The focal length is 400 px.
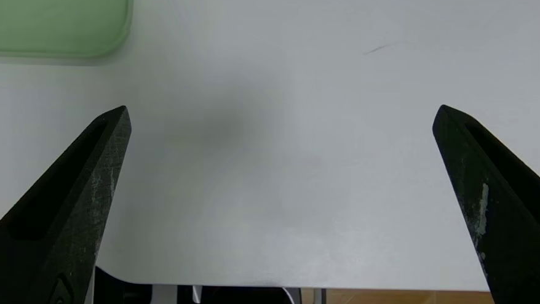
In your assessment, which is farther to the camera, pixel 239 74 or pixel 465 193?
pixel 239 74

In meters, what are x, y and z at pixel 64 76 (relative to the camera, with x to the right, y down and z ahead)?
(-0.159, -0.058, 0.297)

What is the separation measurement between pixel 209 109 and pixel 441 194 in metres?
0.192

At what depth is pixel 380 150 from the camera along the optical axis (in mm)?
317

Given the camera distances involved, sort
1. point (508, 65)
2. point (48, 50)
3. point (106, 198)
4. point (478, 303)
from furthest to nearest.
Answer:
point (478, 303) → point (508, 65) → point (48, 50) → point (106, 198)

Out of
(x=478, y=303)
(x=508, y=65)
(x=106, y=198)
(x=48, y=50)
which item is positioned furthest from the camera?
(x=478, y=303)

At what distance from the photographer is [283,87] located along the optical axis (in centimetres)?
31.2

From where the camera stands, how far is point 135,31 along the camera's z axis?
0.304 metres

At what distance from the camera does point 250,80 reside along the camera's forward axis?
12.21 inches

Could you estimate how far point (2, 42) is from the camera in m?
0.293

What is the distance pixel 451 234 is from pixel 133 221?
243 mm

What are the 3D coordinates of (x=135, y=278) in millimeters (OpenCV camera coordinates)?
(-101, 94, 296)

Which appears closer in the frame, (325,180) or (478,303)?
(325,180)

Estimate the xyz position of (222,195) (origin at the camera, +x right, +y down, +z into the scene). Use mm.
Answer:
(-36, 33, 304)

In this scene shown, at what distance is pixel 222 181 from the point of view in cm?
30.5

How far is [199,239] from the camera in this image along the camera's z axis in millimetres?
301

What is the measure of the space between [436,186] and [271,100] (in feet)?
0.475

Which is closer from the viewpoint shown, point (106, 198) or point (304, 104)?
point (106, 198)

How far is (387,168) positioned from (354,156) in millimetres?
27

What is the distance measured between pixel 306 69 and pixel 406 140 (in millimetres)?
95

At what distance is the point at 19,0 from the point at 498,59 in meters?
0.385

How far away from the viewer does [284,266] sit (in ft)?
1.003

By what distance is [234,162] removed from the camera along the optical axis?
1.004 ft
